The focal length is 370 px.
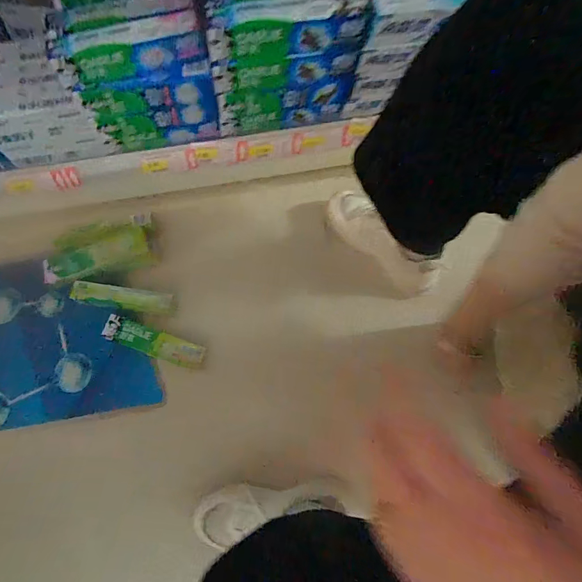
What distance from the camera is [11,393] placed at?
61.5 centimetres

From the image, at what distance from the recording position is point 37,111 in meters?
0.472

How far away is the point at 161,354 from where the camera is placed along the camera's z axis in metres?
0.623

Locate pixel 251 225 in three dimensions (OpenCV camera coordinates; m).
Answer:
(-0.081, -0.133, 0.755)

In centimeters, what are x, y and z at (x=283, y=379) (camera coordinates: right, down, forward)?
(-1.5, 16.5, 70.5)

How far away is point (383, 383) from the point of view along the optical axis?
690 mm

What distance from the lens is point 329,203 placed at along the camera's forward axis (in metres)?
0.766

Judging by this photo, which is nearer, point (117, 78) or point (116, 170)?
point (117, 78)

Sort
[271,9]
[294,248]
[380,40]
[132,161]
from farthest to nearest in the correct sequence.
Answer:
1. [294,248]
2. [132,161]
3. [380,40]
4. [271,9]

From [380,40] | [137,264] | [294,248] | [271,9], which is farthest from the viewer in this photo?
[294,248]

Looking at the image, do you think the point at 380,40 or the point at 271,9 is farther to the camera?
the point at 380,40

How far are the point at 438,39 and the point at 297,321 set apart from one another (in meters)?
0.486

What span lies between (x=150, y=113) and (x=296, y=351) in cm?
47.6

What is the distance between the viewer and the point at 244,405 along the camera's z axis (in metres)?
0.684

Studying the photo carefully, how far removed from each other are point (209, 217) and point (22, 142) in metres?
0.332

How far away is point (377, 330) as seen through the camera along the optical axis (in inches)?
28.54

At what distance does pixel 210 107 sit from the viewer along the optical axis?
53.2 cm

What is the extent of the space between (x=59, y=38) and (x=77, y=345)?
1.593 feet

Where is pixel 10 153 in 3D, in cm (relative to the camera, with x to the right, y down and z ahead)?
(-42.7, -20.9, 52.4)

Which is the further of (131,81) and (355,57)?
(355,57)

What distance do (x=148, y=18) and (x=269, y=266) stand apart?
45.0 cm

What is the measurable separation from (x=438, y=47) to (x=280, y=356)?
52.3 cm

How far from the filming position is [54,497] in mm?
847
